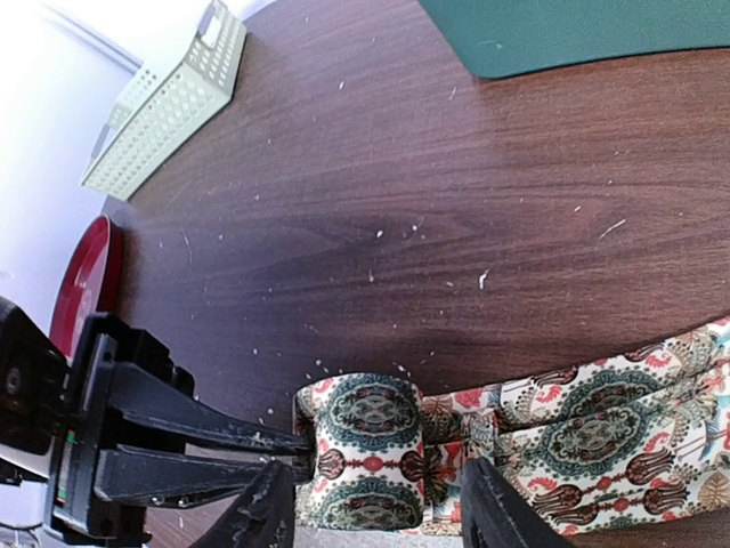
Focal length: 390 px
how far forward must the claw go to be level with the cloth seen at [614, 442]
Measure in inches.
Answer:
0.5 in
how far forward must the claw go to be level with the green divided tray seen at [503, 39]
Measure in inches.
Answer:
5.5 in
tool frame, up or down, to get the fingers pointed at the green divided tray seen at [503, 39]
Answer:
up
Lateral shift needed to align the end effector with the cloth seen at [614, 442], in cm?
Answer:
8.3 cm to the right
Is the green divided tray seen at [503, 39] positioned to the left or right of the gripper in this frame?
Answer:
right
